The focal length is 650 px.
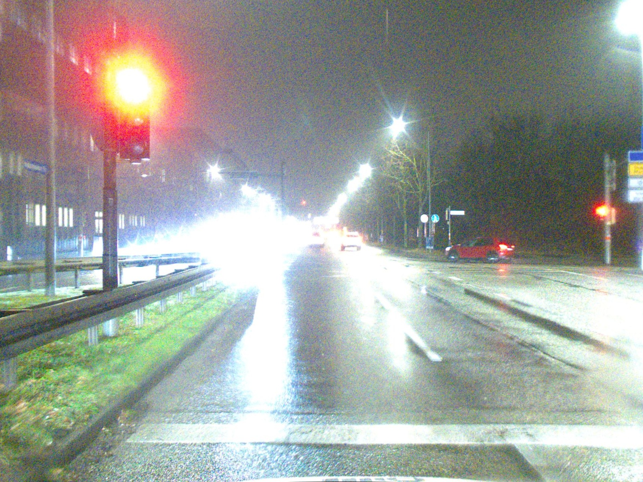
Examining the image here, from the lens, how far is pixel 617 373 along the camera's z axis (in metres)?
7.39

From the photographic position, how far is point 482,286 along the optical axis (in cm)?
1896

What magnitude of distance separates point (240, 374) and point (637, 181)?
2307 cm

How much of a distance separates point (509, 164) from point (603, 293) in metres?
52.5

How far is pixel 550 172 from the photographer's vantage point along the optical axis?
54.4 m

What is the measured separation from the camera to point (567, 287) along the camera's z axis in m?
18.6

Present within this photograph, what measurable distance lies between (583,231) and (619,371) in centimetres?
4566

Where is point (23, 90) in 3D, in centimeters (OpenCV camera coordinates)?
(-2391, -1149, 5262)

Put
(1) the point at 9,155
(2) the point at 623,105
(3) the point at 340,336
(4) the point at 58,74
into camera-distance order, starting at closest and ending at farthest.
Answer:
(3) the point at 340,336 → (4) the point at 58,74 → (2) the point at 623,105 → (1) the point at 9,155

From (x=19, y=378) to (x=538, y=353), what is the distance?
6.32 metres

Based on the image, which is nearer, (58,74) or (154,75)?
(154,75)

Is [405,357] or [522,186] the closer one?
[405,357]

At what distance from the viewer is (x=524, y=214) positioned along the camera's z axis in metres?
62.4

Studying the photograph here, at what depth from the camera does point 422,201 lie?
52.8m

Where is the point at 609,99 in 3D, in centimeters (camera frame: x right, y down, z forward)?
(1160, -543, 2581)

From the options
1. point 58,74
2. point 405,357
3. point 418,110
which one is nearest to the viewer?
point 405,357

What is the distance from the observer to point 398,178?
5697cm

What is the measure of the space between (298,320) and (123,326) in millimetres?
3533

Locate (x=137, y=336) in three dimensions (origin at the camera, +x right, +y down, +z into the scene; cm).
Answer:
(-240, 119, 857)

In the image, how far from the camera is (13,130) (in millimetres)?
51081

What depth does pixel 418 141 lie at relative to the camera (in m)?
55.9

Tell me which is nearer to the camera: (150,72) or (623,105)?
(150,72)

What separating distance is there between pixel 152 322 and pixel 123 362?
3.01m
